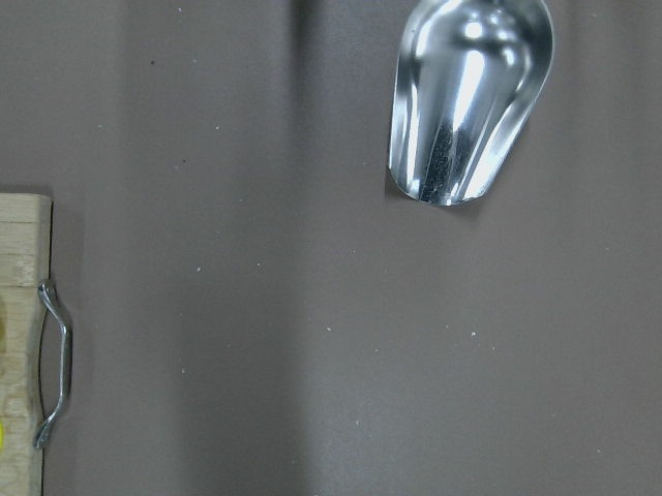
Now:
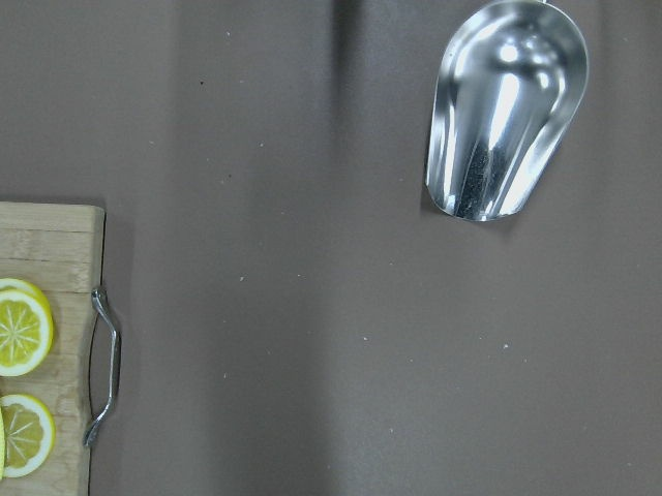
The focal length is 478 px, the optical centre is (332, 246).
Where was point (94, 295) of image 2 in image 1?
[41, 288]
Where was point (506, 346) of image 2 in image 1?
[473, 334]
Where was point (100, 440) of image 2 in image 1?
[53, 441]
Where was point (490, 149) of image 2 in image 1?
[455, 130]
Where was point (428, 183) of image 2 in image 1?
[391, 166]
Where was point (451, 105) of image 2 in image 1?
[413, 85]
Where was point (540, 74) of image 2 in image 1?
[506, 51]
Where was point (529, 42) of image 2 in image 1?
[493, 17]
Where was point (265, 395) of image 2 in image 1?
[225, 390]
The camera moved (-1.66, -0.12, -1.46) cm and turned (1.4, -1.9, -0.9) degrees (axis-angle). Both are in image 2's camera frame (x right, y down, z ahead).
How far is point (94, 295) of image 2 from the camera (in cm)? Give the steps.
In image 1: (41, 288)
Lens distortion: small
Without the rotation = (41, 288) rotated by (-1.4, 1.9, 0.9) degrees = (61, 294)
Parallax in x = 61 − 94 = -33 px
Pixels from centre = 61 − 332 = -271 px
Depth = (focal length × move right − pixels from centre × move ahead) / parallax = (478 × (-1.66) − (-271) × (-1.46)) / (-33) = (-793.48 − 395.66) / (-33) = -1189.14 / (-33) = 36.0 cm
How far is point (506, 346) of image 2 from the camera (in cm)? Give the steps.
In image 1: (473, 334)
Lens distortion: small
Without the rotation = (473, 334) rotated by (-1.4, 1.9, 0.9) degrees = (490, 349)
Parallax in x = 490 − 506 = -16 px
Pixels from centre = 490 − 332 = 158 px
Depth = (focal length × move right − pixels from centre × move ahead) / parallax = (478 × (-1.66) − 158 × (-1.46)) / (-16) = (-793.48 − (-230.68)) / (-16) = -562.8 / (-16) = 35.2 cm
